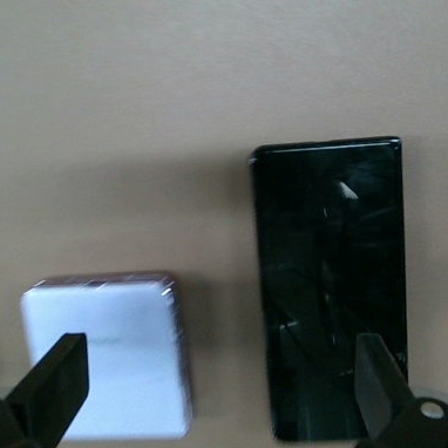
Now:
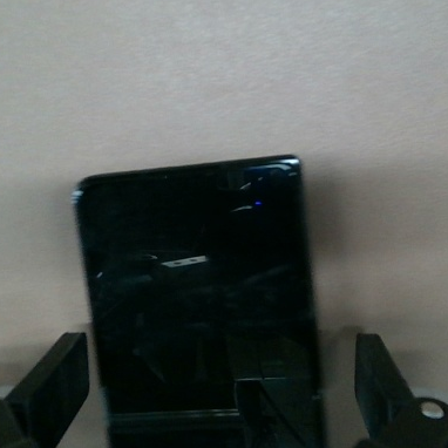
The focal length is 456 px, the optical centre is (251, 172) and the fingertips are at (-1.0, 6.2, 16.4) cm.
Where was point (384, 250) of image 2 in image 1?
out of view
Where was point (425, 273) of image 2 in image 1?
out of view
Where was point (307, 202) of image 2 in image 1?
[403, 167]
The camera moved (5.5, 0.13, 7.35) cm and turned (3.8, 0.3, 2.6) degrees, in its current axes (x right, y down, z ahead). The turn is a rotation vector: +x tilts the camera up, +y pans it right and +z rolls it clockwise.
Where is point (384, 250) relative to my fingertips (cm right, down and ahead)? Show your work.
Match in image 1: out of view, so can't triangulate
Depth: about 14.7 cm
Right of the camera = (x - centre x) * depth / focal length = (384 - 251) * 14.7 / 456 = 4.3 cm
Down from the camera = (y - centre y) * depth / focal length = (250 - 172) * 14.7 / 456 = 2.5 cm
From the fingertips = (right, down, depth) - fingertips = (4.3, 2.5, 14.7) - (-1.0, 6.2, 16.4) = (5.3, -3.7, -1.7) cm
Between the fingers? no
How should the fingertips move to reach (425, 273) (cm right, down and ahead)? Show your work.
Match in image 1: out of view, so can't triangulate
Depth: about 14.7 cm
Right of the camera = (x - centre x) * depth / focal length = (425 - 251) * 14.7 / 456 = 5.6 cm
Down from the camera = (y - centre y) * depth / focal length = (273 - 172) * 14.7 / 456 = 3.3 cm
From the fingertips = (right, down, depth) - fingertips = (5.6, 3.3, 14.7) - (-1.0, 6.2, 16.4) = (6.6, -2.9, -1.7) cm
Between the fingers? no
